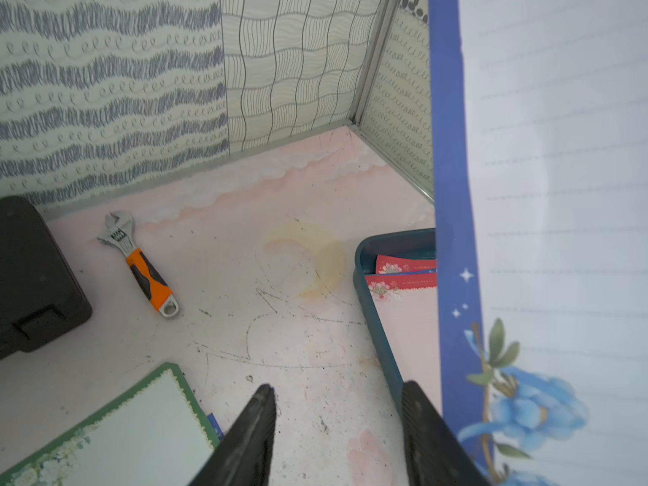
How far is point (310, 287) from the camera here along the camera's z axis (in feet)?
1.556

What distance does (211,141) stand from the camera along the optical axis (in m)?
0.582

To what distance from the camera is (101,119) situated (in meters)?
0.436

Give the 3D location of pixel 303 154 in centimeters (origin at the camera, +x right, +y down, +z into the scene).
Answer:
(-4.5, -19.5, 66.6)

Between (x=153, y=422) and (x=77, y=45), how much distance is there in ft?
1.431

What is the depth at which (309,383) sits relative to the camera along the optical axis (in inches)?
15.45

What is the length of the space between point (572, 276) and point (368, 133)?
0.811 m

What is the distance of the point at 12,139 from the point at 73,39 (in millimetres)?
149

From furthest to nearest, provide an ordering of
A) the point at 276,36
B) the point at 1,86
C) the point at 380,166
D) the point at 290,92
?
the point at 380,166 > the point at 290,92 > the point at 276,36 > the point at 1,86

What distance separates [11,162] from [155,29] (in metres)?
0.259

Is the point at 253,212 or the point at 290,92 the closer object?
the point at 253,212

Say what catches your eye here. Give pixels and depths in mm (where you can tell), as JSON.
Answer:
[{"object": "orange-handled wrench", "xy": [139, 259], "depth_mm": 429}, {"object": "dark teal storage box", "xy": [362, 273]}]

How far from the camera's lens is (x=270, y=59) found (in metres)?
0.543

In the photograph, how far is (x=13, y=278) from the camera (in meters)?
0.336

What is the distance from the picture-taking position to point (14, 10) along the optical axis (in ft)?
1.042

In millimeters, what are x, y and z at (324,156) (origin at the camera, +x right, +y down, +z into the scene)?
(2, -194, 676)

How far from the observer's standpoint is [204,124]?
0.547m

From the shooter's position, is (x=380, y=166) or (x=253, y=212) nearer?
(x=253, y=212)
